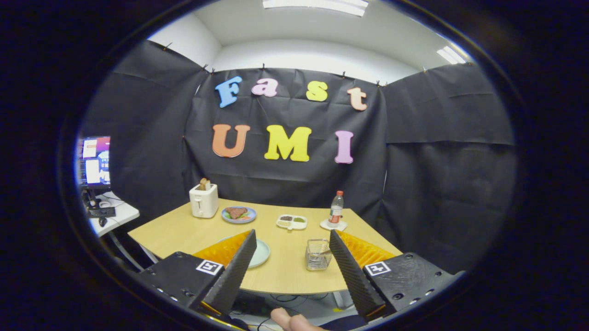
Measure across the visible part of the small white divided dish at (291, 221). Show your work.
True size: about 16.5 cm
Edges: (276, 221), (307, 223)
Size in pixels = sqrt((307 - 276)^2 + (223 - 221)^2) = 31 px
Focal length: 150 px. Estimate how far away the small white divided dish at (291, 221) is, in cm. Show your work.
Depth = focal length * true size / size in pixels = 150 * 16.5 / 31 = 79.8 cm
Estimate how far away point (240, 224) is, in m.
0.68
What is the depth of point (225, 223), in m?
0.66
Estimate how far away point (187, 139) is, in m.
0.96
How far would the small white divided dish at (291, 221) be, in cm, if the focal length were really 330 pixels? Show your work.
Depth = focal length * true size / size in pixels = 330 * 16.5 / 31 = 175.6 cm
